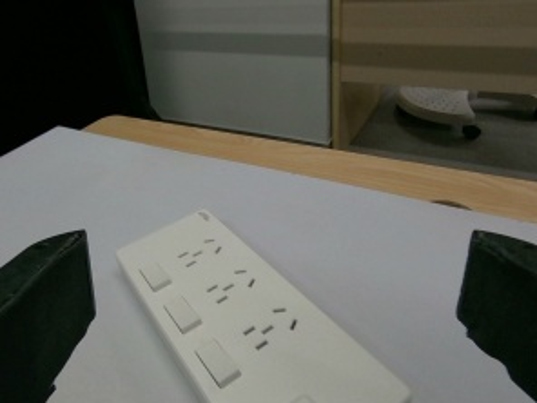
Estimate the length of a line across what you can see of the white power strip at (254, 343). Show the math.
Physical size ≈ 8.7 cm
Opposite edges: (204, 401), (300, 292)
Apparent size = sqrt((300 - 204)^2 + (401 - 292)^2) = 145 px
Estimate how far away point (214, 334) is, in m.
0.235
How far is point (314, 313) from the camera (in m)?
0.238
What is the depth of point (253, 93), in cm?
164.0
